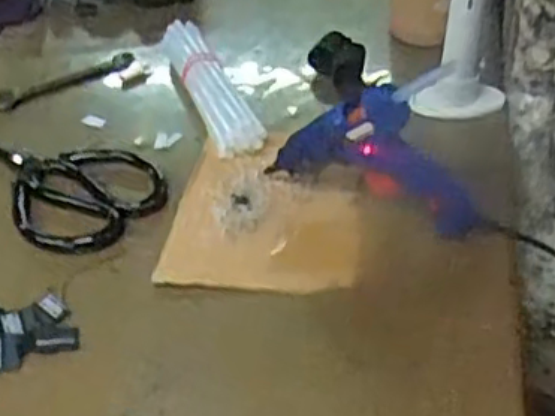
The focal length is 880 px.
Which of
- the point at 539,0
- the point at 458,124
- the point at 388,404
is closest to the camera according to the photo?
the point at 388,404

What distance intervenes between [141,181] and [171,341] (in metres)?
0.151

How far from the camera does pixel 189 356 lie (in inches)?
20.47

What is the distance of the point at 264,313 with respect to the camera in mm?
534

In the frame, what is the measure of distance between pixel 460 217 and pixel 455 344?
0.294 ft

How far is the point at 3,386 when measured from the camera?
0.512 metres

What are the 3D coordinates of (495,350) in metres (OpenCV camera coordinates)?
(0.127, 0.083, 0.496)

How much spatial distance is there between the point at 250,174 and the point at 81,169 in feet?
0.420

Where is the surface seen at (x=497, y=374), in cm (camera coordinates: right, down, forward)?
(12.5, 9.4, 48.3)

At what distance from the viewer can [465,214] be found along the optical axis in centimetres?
55.3

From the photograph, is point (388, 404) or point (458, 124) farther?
point (458, 124)

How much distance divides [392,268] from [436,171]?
0.068 metres

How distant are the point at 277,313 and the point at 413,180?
120 mm

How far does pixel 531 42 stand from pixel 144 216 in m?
0.297

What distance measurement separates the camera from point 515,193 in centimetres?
69.2

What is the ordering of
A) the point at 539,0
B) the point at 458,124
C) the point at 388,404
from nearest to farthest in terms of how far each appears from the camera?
the point at 388,404
the point at 539,0
the point at 458,124

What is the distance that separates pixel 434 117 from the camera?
67.5cm

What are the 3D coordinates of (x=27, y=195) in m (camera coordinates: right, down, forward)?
(-0.177, -0.008, 0.644)

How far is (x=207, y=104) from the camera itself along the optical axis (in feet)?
2.250

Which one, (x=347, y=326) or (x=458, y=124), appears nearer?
(x=347, y=326)

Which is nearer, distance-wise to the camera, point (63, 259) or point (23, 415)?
point (23, 415)

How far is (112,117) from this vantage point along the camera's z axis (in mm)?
726

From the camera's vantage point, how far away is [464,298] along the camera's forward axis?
52.4 cm
